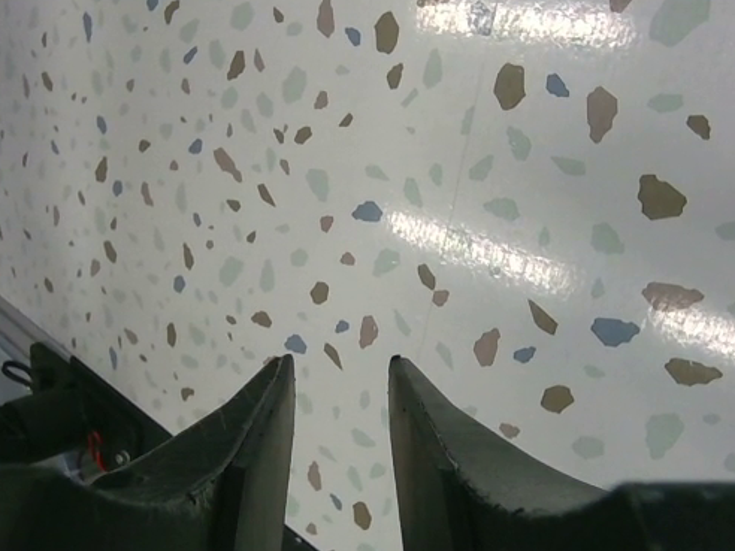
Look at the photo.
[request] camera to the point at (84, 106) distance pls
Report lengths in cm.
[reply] Around 47.1 centimetres.
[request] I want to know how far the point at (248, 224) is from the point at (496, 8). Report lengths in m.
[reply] Around 0.195 metres.
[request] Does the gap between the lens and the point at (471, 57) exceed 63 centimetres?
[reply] Nope.
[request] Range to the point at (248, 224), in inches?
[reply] Around 14.7 inches.
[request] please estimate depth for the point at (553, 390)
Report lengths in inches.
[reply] Around 10.6 inches.
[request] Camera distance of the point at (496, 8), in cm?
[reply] Around 25.4 centimetres.
